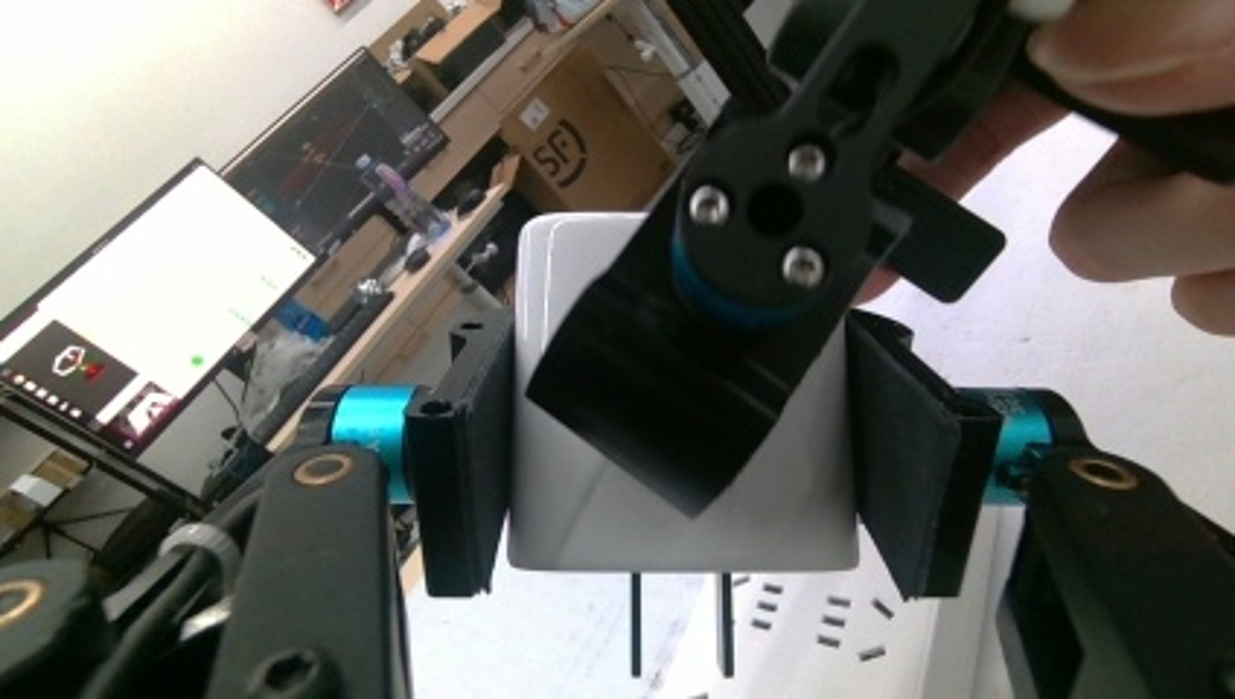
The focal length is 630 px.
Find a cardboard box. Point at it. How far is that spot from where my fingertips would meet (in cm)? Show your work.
Where the fingertips would meet: pixel (674, 360), depth ≈ 11.2 cm
Cardboard box: pixel (598, 167), depth ≈ 264.7 cm
Ahead = object depth - fingertip depth = 264.7 - 11.2 = 253.5 cm
Right of the fingertips ≈ -9.2 cm
Down from the fingertips ≈ -76.2 cm
Total distance = sqrt(ahead^2 + right^2 + down^2) = sqrt(253.5^2 + (-9.2)^2 + (-76.2)^2) = 264.9 cm
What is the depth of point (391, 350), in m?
2.287
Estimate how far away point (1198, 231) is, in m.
0.093
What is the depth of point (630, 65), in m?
2.716
